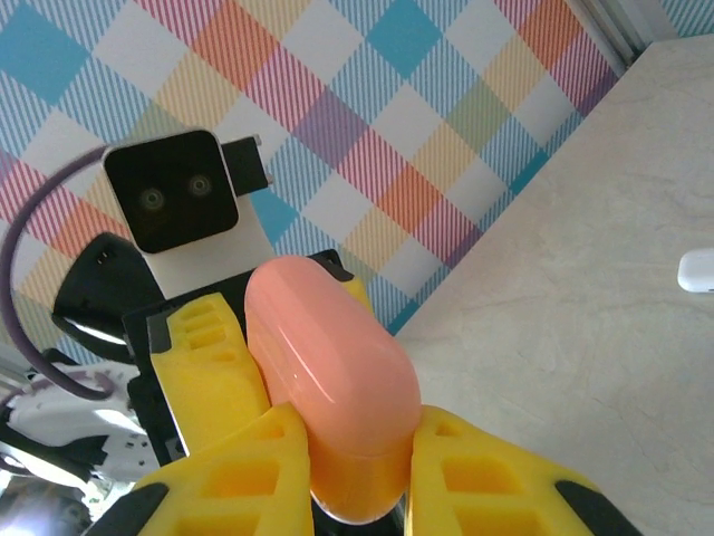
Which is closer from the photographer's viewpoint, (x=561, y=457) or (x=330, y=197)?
(x=561, y=457)

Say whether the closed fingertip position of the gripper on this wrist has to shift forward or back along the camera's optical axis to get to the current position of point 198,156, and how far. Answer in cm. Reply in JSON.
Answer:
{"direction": "forward", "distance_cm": 7.1}

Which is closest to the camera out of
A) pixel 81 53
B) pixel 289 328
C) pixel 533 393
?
pixel 289 328

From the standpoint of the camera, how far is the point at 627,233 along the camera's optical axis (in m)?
0.504

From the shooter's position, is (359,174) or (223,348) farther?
(359,174)

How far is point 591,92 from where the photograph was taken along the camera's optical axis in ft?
2.456

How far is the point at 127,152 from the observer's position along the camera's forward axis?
6.05 inches

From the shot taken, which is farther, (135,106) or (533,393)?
(135,106)

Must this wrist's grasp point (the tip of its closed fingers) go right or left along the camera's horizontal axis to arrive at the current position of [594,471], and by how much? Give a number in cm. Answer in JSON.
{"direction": "right", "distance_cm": 21.5}

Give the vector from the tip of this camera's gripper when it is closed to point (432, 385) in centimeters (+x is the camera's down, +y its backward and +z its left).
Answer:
(12.7, -51.9, -11.1)

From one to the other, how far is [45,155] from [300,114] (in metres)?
0.354

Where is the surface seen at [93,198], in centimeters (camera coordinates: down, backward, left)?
(-10.1, -61.5, 36.6)

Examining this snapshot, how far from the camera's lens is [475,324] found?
61.4 cm

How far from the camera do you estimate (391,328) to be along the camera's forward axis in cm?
81.2

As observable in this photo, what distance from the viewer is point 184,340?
12.4cm

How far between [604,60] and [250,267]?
31.47 inches

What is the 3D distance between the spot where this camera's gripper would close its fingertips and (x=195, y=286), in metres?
0.118

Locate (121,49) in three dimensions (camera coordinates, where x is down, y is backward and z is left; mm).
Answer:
(-289, -570, 303)

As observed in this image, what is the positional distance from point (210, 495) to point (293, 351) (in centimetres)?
3.2

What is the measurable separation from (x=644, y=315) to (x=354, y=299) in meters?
0.448

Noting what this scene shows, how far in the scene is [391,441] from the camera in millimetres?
75

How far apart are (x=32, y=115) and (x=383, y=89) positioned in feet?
1.582

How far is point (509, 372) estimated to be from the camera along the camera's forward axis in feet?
1.711

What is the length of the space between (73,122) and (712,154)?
0.784 m

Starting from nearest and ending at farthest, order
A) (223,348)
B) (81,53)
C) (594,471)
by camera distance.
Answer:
1. (223,348)
2. (594,471)
3. (81,53)

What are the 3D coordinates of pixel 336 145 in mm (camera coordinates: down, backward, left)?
(-191, -677, 24)

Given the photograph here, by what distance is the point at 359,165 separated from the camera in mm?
696
